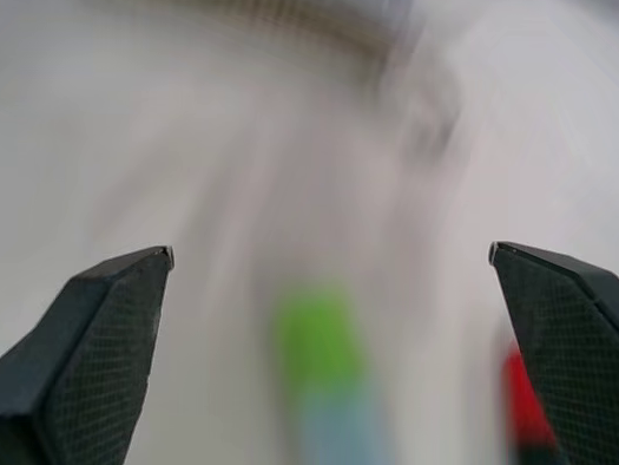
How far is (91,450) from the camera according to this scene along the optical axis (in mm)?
64

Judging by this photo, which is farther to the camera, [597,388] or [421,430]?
[421,430]

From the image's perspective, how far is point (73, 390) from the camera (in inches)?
2.38

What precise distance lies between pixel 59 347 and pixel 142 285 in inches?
1.00

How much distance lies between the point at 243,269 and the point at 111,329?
0.319 feet

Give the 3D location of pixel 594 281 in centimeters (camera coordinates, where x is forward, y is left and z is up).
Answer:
(7.2, -4.5, -0.8)

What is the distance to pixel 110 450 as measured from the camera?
0.229ft

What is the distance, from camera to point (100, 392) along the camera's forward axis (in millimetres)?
67

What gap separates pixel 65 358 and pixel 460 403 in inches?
5.17

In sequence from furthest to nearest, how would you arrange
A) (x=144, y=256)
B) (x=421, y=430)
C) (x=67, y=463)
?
1. (x=421, y=430)
2. (x=144, y=256)
3. (x=67, y=463)

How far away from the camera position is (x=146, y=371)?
0.285ft

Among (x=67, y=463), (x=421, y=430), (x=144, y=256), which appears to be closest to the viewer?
(x=67, y=463)

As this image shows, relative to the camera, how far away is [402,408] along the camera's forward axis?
15.0cm

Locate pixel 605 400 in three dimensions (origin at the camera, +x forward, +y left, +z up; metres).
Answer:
(0.065, -0.042, -0.024)

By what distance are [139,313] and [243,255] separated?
88mm

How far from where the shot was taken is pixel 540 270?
3.31 inches

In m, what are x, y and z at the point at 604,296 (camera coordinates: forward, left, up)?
(0.069, -0.044, -0.010)

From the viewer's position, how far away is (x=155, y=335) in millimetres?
93

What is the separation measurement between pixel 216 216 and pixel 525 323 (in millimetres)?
122

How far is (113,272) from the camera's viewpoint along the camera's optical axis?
7.8 cm

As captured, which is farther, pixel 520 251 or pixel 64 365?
pixel 520 251

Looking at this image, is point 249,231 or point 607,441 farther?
point 249,231
